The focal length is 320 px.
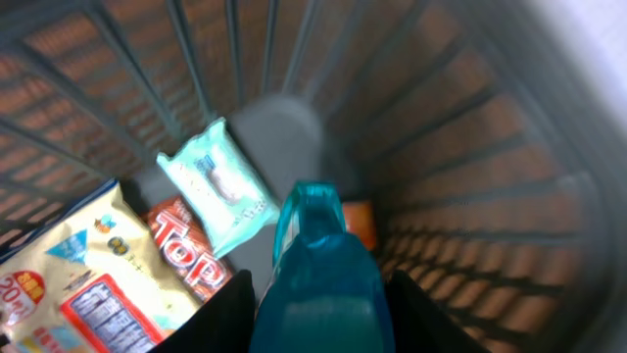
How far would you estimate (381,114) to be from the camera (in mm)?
293

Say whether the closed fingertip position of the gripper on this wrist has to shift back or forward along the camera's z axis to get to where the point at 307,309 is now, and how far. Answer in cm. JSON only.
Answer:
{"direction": "back", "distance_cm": 2.2}

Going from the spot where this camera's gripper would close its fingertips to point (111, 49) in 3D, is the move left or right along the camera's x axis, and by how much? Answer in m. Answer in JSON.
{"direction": "left", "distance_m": 0.109}

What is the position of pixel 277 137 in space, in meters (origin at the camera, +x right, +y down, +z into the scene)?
(-0.045, -0.046, 0.377)

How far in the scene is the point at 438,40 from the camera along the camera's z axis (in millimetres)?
203

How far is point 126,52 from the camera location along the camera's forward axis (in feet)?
0.586

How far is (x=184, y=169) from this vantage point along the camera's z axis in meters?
0.318

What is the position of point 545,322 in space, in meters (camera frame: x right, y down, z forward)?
(0.128, 0.081, 0.176)

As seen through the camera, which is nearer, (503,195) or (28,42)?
(28,42)

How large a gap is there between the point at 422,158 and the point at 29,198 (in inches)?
12.49

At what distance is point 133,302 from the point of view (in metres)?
0.284

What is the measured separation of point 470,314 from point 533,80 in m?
0.152

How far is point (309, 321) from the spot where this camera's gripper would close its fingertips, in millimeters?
24

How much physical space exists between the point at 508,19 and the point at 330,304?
0.570ft

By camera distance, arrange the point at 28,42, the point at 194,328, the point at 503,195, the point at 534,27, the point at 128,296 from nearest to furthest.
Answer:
the point at 194,328 → the point at 28,42 → the point at 534,27 → the point at 503,195 → the point at 128,296

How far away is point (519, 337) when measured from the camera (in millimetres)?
178

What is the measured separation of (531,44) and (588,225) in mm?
108

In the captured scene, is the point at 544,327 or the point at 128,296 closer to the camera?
the point at 544,327

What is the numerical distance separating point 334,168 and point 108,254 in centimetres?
24.7

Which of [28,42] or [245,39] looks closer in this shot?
[28,42]

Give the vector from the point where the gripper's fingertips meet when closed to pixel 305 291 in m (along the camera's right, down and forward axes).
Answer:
(-0.002, -0.006, -0.019)

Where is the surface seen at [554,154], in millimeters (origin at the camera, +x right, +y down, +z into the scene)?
(140, -13, 185)

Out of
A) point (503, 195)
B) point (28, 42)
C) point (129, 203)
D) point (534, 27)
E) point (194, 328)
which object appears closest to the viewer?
point (194, 328)

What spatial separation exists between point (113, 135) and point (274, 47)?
15.0 cm

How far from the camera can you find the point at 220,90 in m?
0.290

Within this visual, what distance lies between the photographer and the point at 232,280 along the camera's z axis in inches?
3.40

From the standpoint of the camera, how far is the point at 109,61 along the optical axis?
0.577ft
